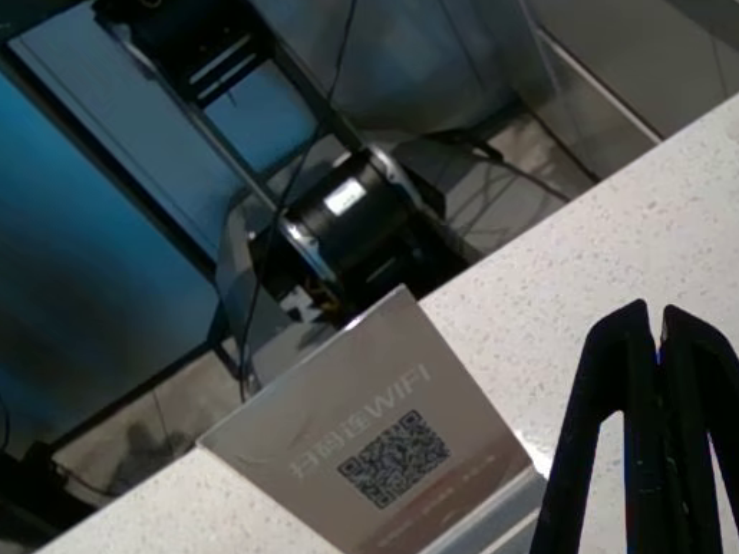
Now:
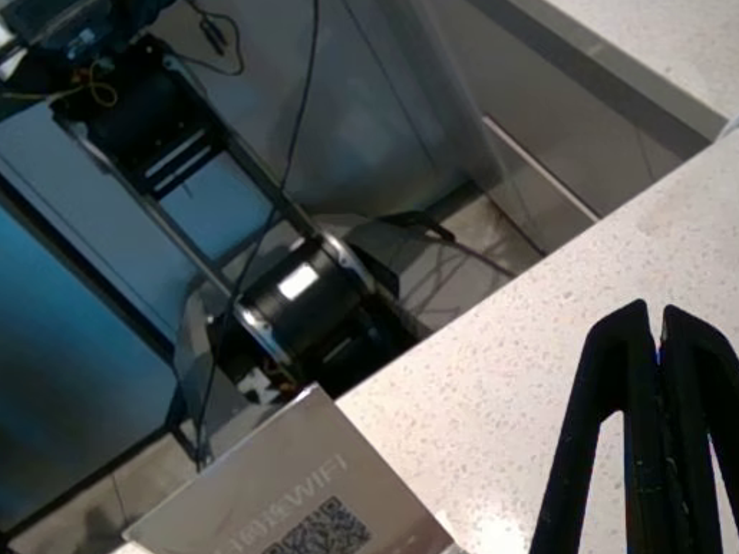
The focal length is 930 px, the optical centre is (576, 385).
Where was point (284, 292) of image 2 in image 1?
[331, 207]
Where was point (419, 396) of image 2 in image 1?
[492, 310]
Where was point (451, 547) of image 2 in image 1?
[528, 469]
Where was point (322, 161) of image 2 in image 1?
[367, 73]
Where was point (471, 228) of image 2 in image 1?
[518, 149]
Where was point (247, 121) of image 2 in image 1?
[293, 27]
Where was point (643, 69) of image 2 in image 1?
out of view
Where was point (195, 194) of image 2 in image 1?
[240, 103]
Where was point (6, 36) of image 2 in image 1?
out of view
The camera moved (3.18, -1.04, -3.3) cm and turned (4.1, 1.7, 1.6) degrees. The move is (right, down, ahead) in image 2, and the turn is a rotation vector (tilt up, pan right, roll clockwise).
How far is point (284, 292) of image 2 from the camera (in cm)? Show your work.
Match in image 1: (331, 207)
Lens distortion: small
With the camera's turn undone = (331, 207) rotated by (-4.1, -1.7, -1.6) degrees = (300, 281)
Parallax in x = 300 - 284 = 16 px
Pixels from centre = 300 - 576 = -276 px
Depth = (focal length * move right - pixels from centre * move ahead) / parallax = (930 * 3.18 - (-276) * (-3.3)) / 16 = (2957.4 - 910.8) / 16 = 2046.6 / 16 = 127.9 cm
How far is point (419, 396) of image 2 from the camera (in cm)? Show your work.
Match in image 1: (492, 310)
Lens distortion: small
With the camera's turn undone = (492, 310) rotated by (-4.1, -1.7, -1.6) degrees = (463, 379)
Parallax in x = 463 - 419 = 44 px
Pixels from centre = 463 - 576 = -113 px
Depth = (focal length * move right - pixels from centre * move ahead) / parallax = (930 * 3.18 - (-113) * (-3.3)) / 44 = (2957.4 - 372.9) / 44 = 2584.5 / 44 = 58.7 cm
